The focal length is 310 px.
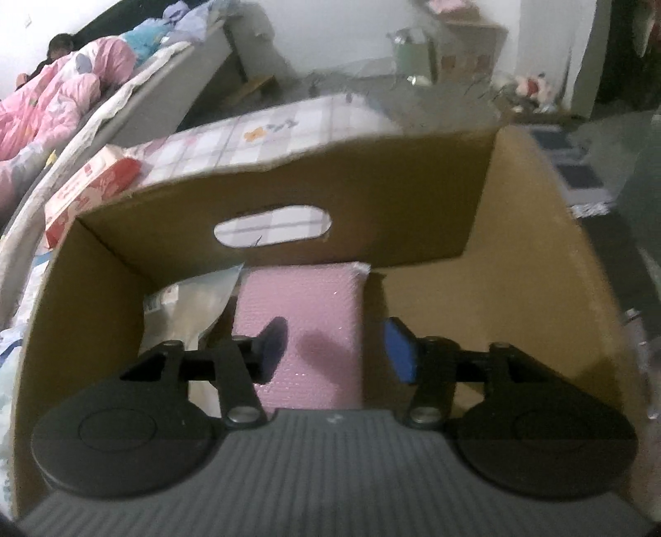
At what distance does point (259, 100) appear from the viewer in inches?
46.97

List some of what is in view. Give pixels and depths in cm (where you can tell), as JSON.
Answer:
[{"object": "clear plastic packet", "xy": [194, 306]}, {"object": "pink bubble mailer", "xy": [314, 306], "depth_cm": 17.4}, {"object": "cardboard box", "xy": [372, 194], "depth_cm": 15.2}]

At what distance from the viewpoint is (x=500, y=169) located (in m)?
0.134

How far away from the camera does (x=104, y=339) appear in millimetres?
163

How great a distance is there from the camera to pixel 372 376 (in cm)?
17.5

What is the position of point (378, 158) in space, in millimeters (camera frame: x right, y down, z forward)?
(19, -44, 134)

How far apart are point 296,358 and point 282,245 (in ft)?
0.225

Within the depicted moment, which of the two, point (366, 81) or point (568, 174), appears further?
point (366, 81)

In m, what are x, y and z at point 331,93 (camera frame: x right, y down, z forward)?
(-0.023, -0.748, 1.300)

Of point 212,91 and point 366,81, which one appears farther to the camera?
point 366,81

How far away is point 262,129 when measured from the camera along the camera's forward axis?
1.185ft

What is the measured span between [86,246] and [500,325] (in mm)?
271

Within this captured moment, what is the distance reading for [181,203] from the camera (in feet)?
0.495

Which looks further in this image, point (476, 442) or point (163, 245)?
point (163, 245)

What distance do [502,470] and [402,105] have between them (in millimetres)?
1337

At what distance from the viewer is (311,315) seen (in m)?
0.171

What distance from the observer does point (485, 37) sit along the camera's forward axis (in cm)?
97.3

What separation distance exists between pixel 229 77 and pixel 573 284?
1750 mm
